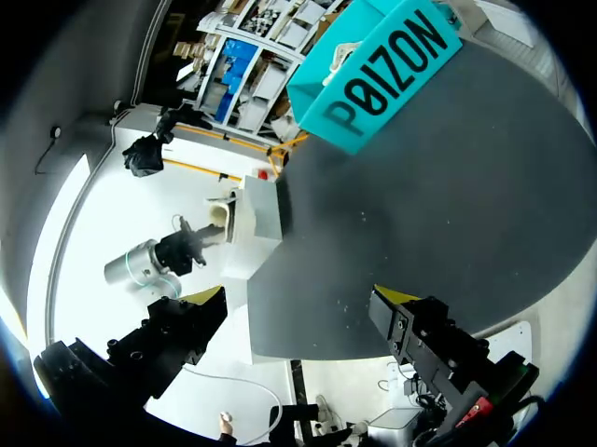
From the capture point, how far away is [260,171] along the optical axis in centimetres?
253.2

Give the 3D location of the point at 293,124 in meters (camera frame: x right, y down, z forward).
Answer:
(-0.088, -1.327, 2.470)

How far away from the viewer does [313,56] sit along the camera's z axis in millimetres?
420

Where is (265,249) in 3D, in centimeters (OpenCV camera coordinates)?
(-12.1, 9.8, 68.7)

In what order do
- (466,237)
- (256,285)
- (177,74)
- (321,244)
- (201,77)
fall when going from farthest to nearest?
(177,74)
(201,77)
(256,285)
(321,244)
(466,237)

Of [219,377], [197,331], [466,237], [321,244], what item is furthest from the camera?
[219,377]

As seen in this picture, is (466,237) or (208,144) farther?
(208,144)

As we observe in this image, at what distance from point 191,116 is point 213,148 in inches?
19.82

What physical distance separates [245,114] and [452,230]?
2392mm

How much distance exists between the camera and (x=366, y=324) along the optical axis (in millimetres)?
306

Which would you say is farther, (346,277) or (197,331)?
(346,277)

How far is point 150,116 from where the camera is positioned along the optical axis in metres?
1.90

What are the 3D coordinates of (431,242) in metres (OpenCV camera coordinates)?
(0.192, 0.031, 0.241)

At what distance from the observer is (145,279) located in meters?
0.35

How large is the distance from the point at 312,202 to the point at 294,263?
0.598ft

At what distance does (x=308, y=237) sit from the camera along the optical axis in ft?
1.74

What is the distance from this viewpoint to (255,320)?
75.1cm

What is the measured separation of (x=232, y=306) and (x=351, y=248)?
1548 mm

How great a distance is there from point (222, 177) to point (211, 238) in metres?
1.38

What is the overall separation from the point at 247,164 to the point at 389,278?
7.987 ft

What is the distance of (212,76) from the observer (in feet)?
5.79

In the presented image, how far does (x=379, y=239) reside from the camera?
0.33 metres

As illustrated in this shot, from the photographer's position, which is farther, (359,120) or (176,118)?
(176,118)
